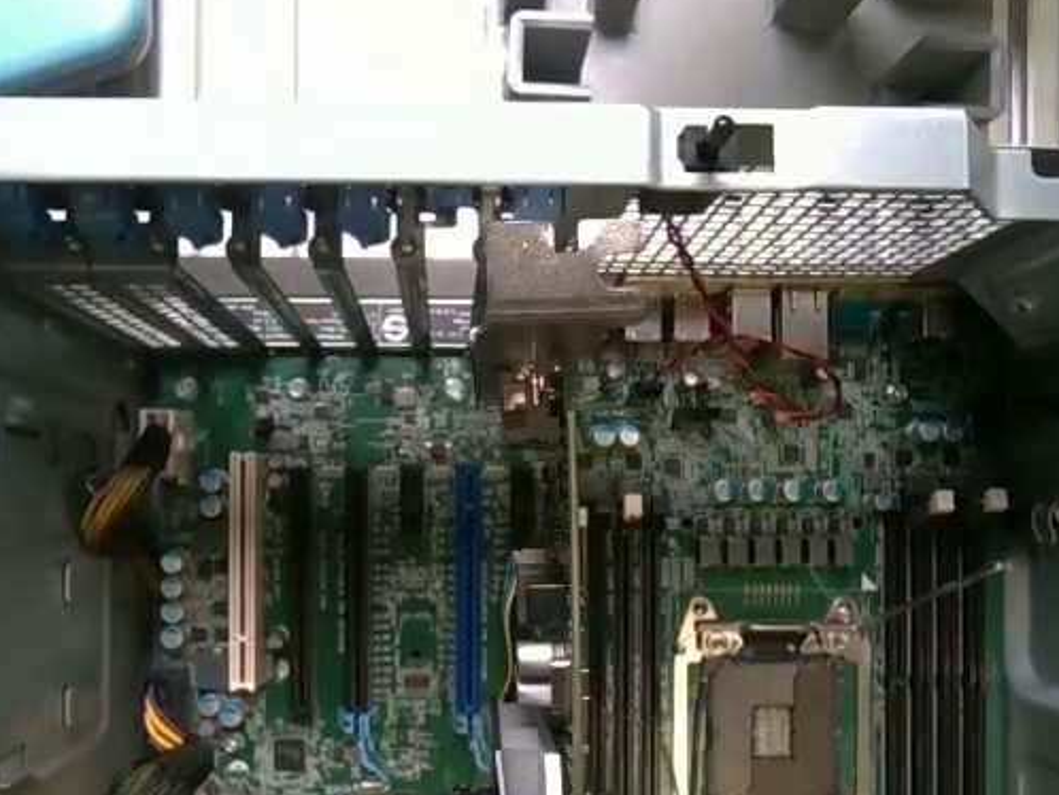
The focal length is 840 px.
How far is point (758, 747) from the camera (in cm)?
31.6
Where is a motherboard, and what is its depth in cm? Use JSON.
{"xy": [783, 702], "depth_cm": 31.5}
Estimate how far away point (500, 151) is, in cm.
16.6
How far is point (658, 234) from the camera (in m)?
0.243
